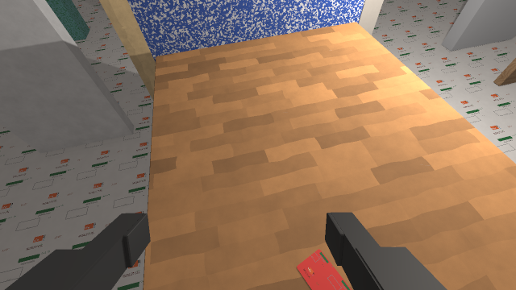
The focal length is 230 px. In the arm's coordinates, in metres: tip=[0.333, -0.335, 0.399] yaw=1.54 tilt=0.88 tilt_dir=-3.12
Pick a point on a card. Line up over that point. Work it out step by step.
Card: pixel (321, 273)
Spot straight below the gripper: (259, 286)
Offset right in the image ≈ 0.106 m
Offset up in the image ≈ 0.017 m
Image right, in the arm's axes = (cos(yaw), sin(yaw)) = (cos(1.54), sin(1.54)) = (0.031, 1.000)
Image up, in the arm's axes = (-sin(yaw), cos(yaw)) = (-1.000, 0.031)
Move = offset right × image right + offset up × image up = 0.106 × (0.031, 1.000) + 0.017 × (-1.000, 0.031) = (-0.014, 0.107) m
Target = tip + move = (0.333, -0.335) + (-0.014, 0.107) = (0.319, -0.228) m
Distance to move = √((-0.014)² + 0.107²) = 0.108 m
Lined up before the move (within 0.02 m)? 0.108 ≥ 0.02, so no
